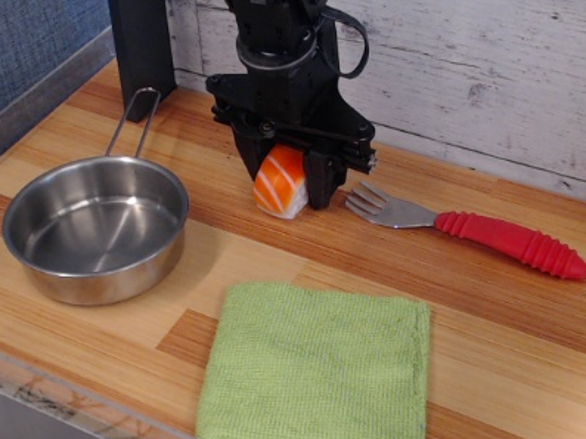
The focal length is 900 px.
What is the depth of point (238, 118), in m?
0.498
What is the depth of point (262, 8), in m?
0.415
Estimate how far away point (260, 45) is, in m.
0.434
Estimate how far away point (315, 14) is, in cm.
42.4
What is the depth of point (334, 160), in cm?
48.3
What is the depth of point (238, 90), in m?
0.490
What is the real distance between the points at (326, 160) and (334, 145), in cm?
0.9
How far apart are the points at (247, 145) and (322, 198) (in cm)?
5.2
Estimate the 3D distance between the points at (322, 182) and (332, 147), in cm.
2.3
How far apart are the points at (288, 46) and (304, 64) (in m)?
0.014
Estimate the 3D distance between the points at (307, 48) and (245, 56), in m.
0.031
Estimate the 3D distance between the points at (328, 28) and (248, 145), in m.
0.081
